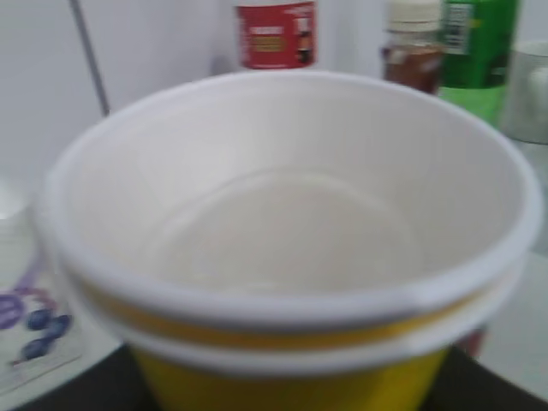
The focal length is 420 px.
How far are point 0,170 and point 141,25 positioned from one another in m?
0.170

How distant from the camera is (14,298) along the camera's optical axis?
19.8 cm

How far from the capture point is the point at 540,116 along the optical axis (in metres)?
0.419

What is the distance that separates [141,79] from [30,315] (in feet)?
0.775

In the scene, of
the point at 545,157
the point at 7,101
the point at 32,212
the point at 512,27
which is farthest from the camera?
the point at 545,157

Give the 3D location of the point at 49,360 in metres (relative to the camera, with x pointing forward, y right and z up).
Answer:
(0.218, -0.115, -0.087)

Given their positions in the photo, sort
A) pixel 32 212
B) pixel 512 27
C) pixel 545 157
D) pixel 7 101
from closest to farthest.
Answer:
pixel 32 212 < pixel 512 27 < pixel 7 101 < pixel 545 157

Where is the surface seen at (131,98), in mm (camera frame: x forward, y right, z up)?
(381, -128, 84)

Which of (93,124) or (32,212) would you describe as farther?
(93,124)

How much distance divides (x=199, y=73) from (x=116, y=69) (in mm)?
75

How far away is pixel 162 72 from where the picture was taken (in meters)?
0.385

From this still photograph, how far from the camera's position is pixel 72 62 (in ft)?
1.144

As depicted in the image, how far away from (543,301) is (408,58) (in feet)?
0.525

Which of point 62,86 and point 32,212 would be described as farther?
point 62,86

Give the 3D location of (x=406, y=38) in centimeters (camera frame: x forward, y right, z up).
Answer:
(25.4, 7.9, 9.2)

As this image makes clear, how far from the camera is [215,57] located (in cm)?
40.2

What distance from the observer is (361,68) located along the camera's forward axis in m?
0.475

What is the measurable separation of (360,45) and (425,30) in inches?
8.76

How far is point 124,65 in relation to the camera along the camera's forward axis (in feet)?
1.207

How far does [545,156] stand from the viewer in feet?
1.323

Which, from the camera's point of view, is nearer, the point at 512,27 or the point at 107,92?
the point at 512,27

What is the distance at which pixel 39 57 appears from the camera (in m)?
0.337

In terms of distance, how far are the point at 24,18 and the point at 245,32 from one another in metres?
0.169
